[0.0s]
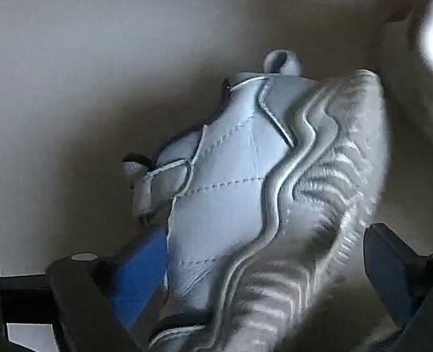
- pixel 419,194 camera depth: 19.7 cm
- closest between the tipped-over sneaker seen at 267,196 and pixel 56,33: the tipped-over sneaker seen at 267,196
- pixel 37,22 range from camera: 29.5 cm
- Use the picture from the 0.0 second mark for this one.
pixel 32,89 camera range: 27.9 cm
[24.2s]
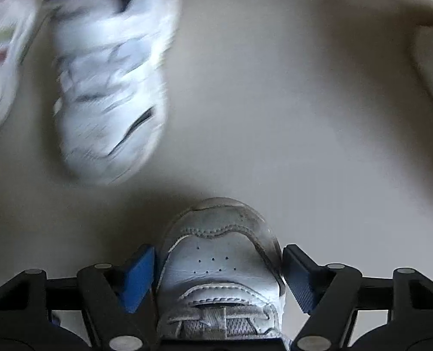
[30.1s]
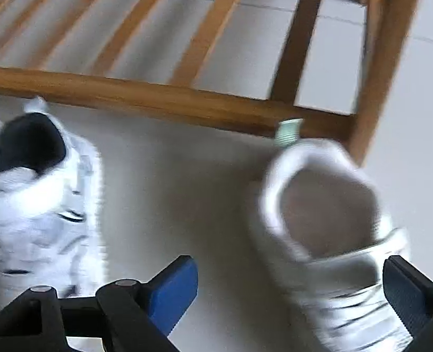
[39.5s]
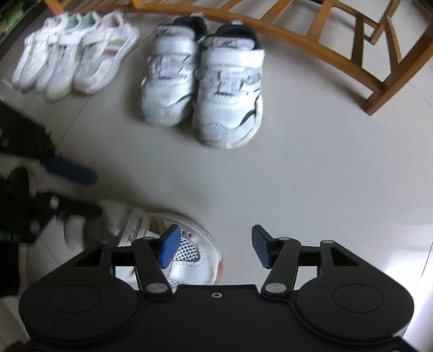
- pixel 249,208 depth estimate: 21.0 cm
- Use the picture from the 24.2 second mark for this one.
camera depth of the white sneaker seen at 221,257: 12.8 cm
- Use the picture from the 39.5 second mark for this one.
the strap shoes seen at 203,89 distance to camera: 18.0 cm
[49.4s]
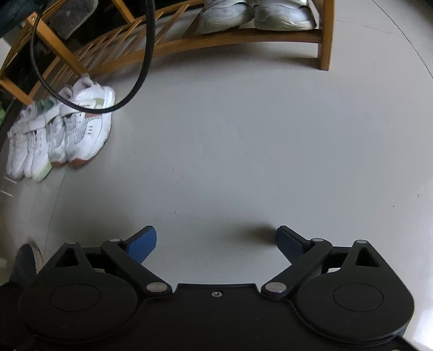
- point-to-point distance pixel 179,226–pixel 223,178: 6.2 cm
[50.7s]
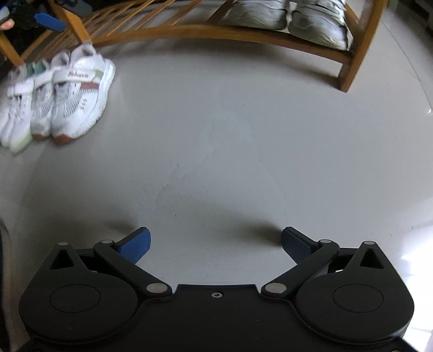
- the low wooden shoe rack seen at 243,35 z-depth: 17.6 cm
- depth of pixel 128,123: 21.4 cm
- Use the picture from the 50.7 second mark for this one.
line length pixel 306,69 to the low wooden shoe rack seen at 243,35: 9.6 cm
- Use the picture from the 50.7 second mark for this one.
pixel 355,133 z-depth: 17.9 cm
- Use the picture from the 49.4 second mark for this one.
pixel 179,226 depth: 18.7 cm
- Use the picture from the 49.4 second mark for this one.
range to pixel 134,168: 23.0 cm
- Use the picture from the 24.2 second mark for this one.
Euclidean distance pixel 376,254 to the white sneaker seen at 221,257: 10.3 cm
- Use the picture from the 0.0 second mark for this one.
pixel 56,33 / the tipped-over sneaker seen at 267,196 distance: 21.1 cm
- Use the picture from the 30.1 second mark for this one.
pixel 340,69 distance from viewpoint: 31.3 cm
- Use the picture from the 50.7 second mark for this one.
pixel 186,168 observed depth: 18.6 cm
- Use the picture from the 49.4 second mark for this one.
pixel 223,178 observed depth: 19.0 cm
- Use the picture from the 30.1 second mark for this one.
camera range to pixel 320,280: 17.0 cm
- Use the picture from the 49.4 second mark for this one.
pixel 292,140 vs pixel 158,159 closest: pixel 292,140
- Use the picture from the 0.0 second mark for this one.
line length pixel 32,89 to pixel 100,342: 24.4 cm
